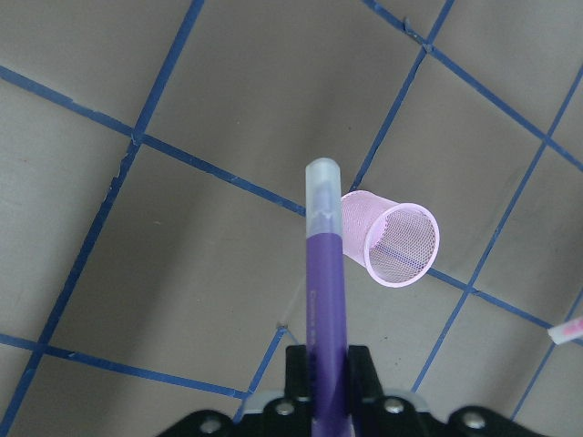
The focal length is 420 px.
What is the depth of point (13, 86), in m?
0.371
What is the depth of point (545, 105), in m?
0.583
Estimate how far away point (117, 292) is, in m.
0.444
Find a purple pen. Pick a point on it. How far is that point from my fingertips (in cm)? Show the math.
Where the fingertips would meet: at (326, 371), depth ≈ 16.0 cm
Purple pen: at (324, 268), depth ≈ 16.5 cm
Forward = object depth - fingertip depth = 16.5 - 16.0 = 0.5 cm
Right of the fingertips ≈ 0.0 cm
Down from the fingertips ≈ -3.9 cm
Distance = √(forward² + right² + down²) = √(0.5² + 0.0² + (-3.9)²) = 3.9 cm
